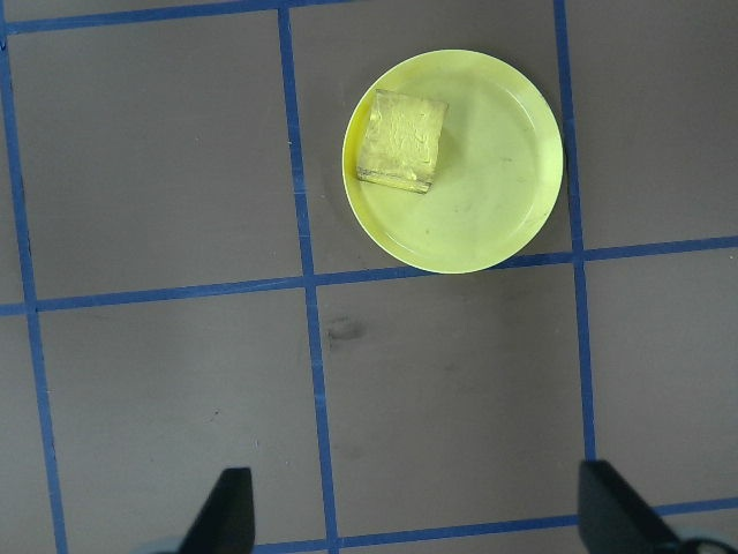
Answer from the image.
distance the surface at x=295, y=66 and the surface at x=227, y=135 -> 83mm
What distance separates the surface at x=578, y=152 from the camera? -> 461mm
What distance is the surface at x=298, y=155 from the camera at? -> 458mm
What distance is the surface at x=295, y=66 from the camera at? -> 453mm
